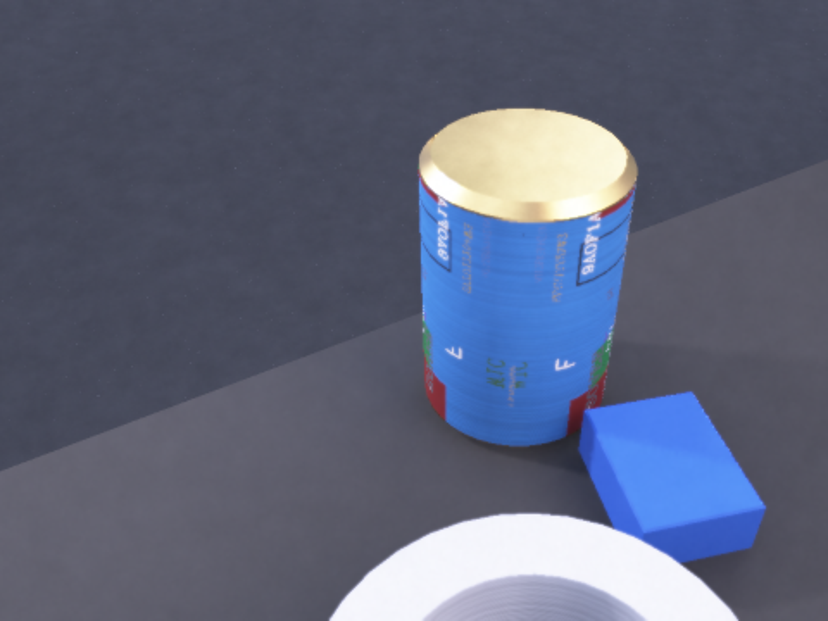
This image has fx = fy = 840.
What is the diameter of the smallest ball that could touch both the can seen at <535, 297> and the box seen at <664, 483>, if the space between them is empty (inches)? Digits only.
0.2
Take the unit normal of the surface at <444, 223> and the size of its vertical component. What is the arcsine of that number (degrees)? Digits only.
0
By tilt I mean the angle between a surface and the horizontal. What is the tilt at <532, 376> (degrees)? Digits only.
90
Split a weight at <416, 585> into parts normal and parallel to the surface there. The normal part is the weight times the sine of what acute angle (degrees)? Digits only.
90
